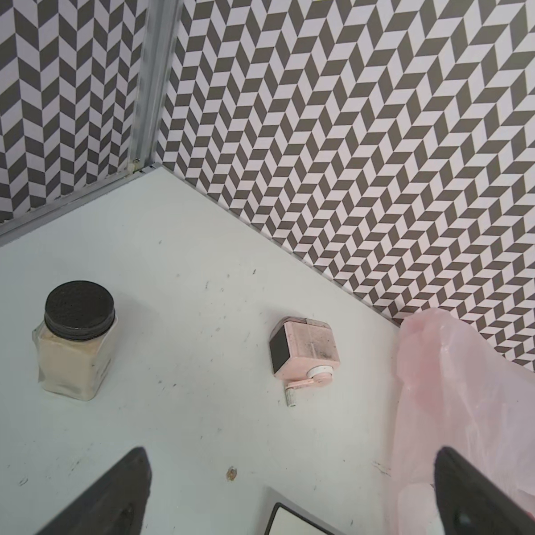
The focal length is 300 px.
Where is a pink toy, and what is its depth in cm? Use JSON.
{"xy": [304, 355], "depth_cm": 36.4}
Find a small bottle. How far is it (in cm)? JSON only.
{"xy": [76, 333], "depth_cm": 22.1}
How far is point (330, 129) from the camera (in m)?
0.46
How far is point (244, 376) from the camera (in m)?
0.37
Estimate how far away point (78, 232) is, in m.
0.39
